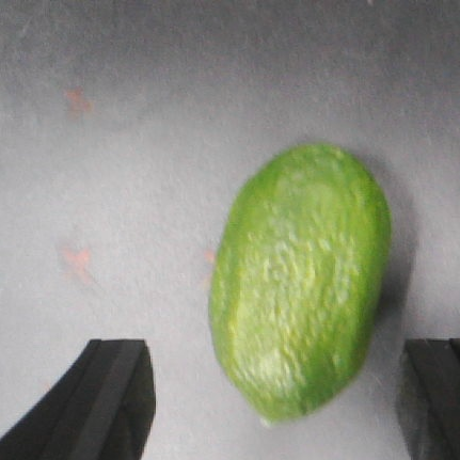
From the image, the width of the green fruit located at <304, 250> is estimated at 4.8 centimetres.
The maximum extent of the green fruit located at <304, 250> is roughly 8.1 centimetres.
